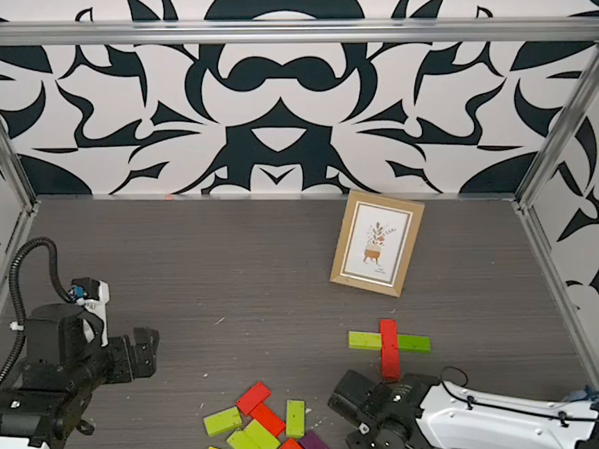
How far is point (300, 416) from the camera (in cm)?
89.6
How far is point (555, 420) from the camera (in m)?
0.496
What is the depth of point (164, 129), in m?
1.126
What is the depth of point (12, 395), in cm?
55.7
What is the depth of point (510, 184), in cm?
125.6
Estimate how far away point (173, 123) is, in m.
1.117
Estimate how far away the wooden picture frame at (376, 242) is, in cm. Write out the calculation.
Edges: (366, 289), (387, 195)
Real size ≈ 19.3 cm
Size in pixels = √((387 − 366)² + (289 − 195)²) = 96 px
Focal length ≈ 530 px
Depth = focal length × real size / size in pixels = 530 × 19.3 / 96 = 106.6 cm
